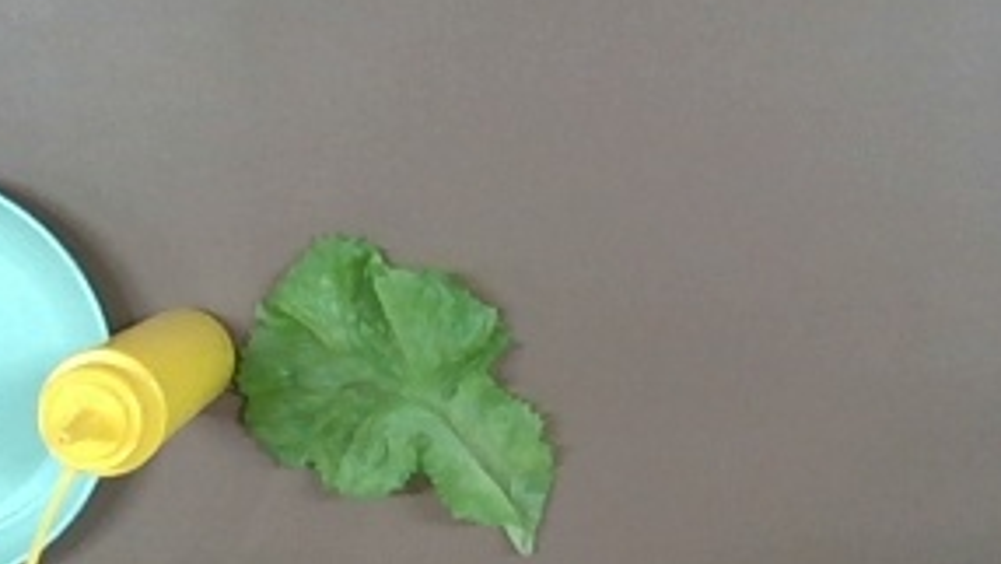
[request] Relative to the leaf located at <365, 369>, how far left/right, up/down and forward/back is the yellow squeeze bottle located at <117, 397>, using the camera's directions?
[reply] left: 8 cm, then down: 0 cm, then back: 14 cm
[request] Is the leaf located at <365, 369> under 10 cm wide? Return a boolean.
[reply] false
